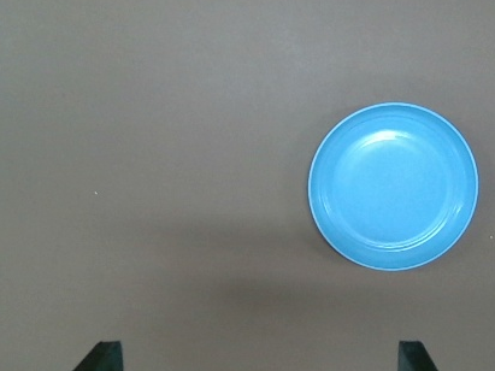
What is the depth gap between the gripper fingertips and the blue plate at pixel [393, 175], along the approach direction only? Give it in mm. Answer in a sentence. The gripper's remaining advance to be level with the blue plate at pixel [393, 175] is 399 millimeters.
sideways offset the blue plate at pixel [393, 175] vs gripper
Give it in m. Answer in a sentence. The lateral move that lines the hand up with the blue plate at pixel [393, 175] is 0.131 meters to the right.
